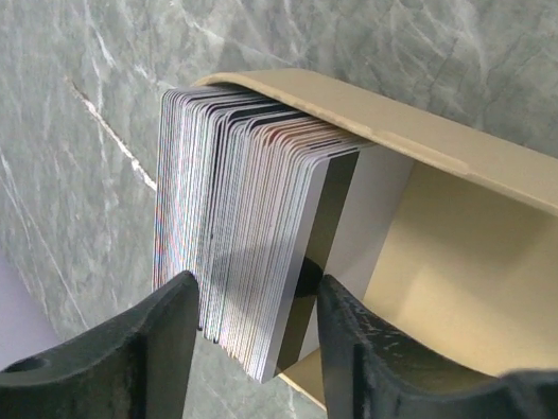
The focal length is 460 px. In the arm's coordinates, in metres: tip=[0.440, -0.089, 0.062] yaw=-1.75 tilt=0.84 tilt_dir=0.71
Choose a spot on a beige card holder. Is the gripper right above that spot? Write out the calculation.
Beige card holder: at (550, 271)
Going straight down, the gripper lands at: (256, 280)
Gap right in the picture: about 0.073 m
Gap up in the picture: about 0.010 m
Picture right, in the arm's axes = (cos(yaw), sin(yaw)) = (cos(-1.75), sin(-1.75)) = (-0.178, -0.984)
Picture up, in the arm's axes = (-sin(yaw), cos(yaw)) = (0.984, -0.178)
Move = gap right * picture right + gap up * picture up = 0.073 * (-0.178, -0.984) + 0.010 * (0.984, -0.178) = (-0.003, -0.074) m
Target = tip + move = (0.440, -0.089) + (-0.003, -0.074) = (0.437, -0.163) m
Length of the move = sqrt((-0.003)^2 + (-0.074)^2) = 0.074 m
Lined up (within 0.02 m)? 0.074 >= 0.02, so no
